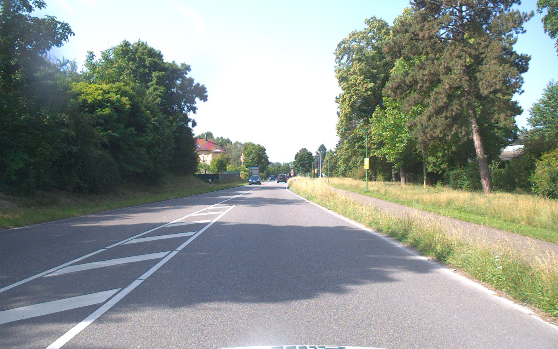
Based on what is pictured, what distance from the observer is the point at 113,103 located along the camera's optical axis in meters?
29.5

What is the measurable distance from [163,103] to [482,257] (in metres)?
43.3

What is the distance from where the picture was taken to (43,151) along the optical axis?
20.7m

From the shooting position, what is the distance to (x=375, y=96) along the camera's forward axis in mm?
52258

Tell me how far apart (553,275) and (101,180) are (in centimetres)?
2545

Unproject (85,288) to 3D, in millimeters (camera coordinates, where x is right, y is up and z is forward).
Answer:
(-2651, -1487, 6281)

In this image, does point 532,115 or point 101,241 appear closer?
point 101,241

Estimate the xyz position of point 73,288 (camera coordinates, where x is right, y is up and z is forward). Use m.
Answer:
(-2.82, -1.50, 6.30)

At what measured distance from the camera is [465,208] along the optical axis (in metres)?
19.6

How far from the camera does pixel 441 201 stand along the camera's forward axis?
74.2 ft

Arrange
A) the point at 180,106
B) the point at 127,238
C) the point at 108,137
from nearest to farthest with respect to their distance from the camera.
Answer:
the point at 127,238
the point at 108,137
the point at 180,106

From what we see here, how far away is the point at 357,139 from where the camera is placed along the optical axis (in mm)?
54222

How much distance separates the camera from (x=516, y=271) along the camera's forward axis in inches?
256

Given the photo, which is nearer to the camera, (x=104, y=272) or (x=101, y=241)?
(x=104, y=272)

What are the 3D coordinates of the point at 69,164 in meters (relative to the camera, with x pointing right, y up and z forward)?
(-11.21, 0.38, 24.51)

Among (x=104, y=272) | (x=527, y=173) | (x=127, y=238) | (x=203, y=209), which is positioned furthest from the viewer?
(x=527, y=173)

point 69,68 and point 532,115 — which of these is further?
point 532,115

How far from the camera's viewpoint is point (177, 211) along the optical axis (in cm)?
1889

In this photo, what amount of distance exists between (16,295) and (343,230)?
8842mm

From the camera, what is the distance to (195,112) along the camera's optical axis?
47.2 m

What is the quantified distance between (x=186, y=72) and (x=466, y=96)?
28984 millimetres

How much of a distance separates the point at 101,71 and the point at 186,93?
33.5 ft

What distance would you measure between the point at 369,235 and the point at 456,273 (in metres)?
4.61
